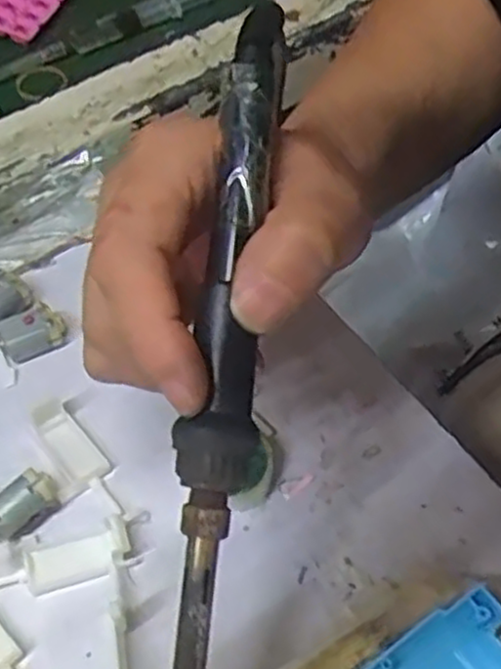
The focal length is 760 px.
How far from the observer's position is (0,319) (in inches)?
13.34

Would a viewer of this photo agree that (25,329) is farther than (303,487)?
Yes

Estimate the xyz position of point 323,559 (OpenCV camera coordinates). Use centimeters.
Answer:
(2.8, 8.6, 28.8)

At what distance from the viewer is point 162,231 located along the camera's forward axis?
7.56 inches

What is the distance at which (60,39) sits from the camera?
468 millimetres

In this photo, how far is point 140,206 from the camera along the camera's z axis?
0.635 feet

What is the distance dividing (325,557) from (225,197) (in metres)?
0.152

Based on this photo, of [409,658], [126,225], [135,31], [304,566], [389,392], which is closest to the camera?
[126,225]

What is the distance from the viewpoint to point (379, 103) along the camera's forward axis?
11.89 inches

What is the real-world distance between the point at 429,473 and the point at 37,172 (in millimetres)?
250

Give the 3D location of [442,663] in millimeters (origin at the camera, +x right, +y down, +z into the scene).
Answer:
(59, 101, 230)

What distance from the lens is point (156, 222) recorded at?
0.632ft

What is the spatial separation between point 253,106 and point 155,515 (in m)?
0.166

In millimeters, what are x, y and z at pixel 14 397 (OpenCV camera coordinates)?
(-105, 28, 332)

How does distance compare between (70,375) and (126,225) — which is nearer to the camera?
(126,225)

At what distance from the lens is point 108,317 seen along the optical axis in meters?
0.198

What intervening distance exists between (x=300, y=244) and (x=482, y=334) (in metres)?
0.556

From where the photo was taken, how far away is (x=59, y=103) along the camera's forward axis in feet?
1.398

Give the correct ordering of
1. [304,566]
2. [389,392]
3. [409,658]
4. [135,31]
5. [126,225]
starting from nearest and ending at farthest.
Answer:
1. [126,225]
2. [409,658]
3. [304,566]
4. [389,392]
5. [135,31]

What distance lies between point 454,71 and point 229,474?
0.227 meters

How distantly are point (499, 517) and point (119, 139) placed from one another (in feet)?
0.913

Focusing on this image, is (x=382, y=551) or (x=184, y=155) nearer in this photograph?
(x=184, y=155)

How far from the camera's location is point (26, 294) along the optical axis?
13.98 inches
